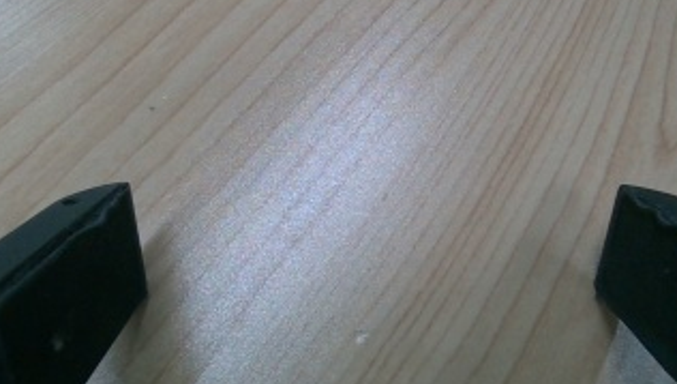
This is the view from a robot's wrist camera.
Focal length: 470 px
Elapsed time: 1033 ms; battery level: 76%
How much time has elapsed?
1033 ms
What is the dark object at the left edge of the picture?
It is one of the gripper's black fingers.
Roughly how far is the wooden table seen at (369, 112) from pixel (348, 288) in the actual scene? (Unit: mm) A rough figure will do.
Around 43 millimeters.
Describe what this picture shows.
A pale wooden surface with visible grain and a soft patch of reflected light, seen between two black gripper fingers with nothing between them.
